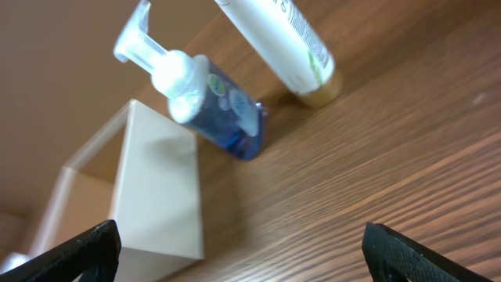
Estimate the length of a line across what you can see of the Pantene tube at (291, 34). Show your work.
Real size ≈ 4.5 cm
Endpoints: (264, 58), (307, 22)
Size in the image = √((307 - 264)² + (58 - 22)²) = 56 px
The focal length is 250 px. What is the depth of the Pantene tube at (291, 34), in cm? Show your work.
Depth = focal length × real size / size in the image = 250 × 4.5 / 56 = 20.1 cm
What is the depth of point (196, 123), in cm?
23.9
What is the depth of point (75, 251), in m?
0.069
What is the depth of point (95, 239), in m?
0.078
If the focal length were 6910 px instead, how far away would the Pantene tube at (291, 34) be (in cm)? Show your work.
Depth = focal length × real size / size in the image = 6910 × 4.5 / 56 = 555.3 cm
